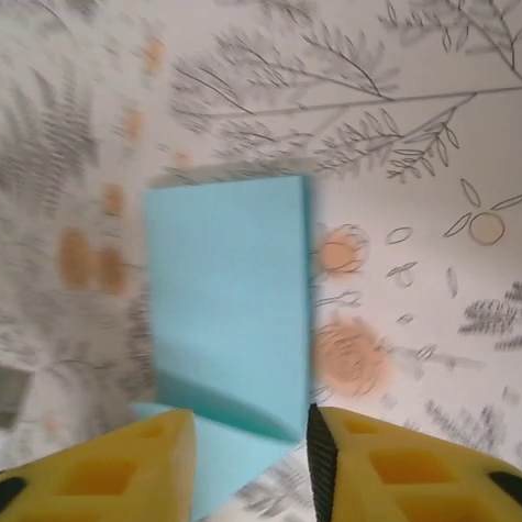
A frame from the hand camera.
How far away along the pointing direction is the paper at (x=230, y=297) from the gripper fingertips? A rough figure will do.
About 10 cm

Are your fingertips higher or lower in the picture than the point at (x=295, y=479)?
Higher

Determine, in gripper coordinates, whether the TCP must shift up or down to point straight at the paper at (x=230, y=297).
Down

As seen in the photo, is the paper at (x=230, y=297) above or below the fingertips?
Above

